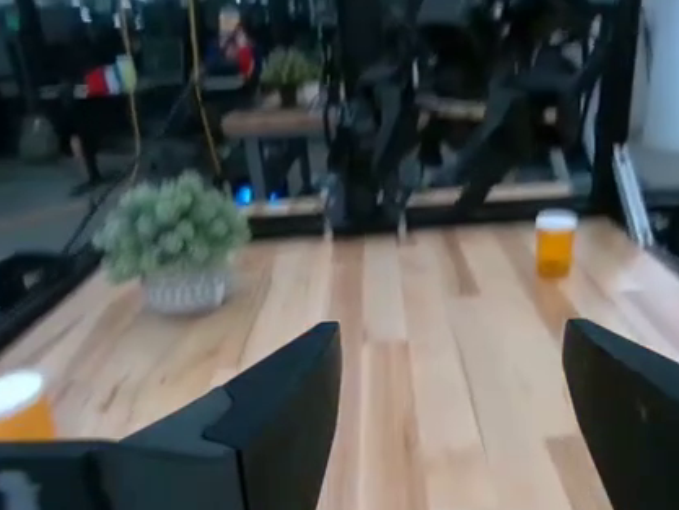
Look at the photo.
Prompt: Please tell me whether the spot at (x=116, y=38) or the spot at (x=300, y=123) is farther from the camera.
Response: The spot at (x=116, y=38)

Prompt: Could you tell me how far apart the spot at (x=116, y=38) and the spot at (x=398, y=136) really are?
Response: 461.4 centimeters

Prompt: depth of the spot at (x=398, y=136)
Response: 43.7 centimeters

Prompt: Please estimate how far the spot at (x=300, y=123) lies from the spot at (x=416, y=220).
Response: 134.2 centimeters

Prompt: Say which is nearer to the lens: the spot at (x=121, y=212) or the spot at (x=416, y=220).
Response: The spot at (x=121, y=212)

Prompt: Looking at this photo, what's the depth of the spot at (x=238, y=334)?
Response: 55.5 centimeters

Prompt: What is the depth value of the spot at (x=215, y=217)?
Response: 57.1 centimeters

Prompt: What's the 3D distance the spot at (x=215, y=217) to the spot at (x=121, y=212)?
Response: 9.3 centimeters

